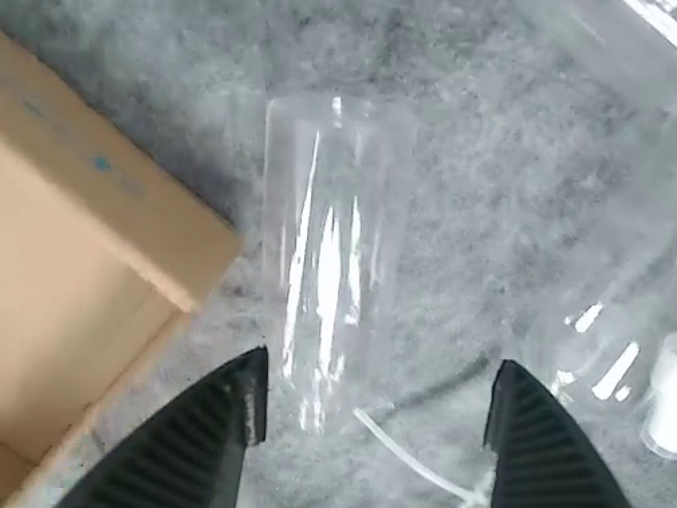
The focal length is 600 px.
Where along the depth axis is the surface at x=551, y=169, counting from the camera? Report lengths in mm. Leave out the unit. 198
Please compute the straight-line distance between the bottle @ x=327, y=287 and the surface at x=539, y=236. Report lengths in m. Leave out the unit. 0.076
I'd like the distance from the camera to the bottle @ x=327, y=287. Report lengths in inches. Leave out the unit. 8.7
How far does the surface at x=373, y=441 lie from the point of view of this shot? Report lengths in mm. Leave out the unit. 243
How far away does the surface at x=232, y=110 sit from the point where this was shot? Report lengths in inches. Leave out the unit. 7.9
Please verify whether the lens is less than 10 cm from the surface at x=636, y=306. nope
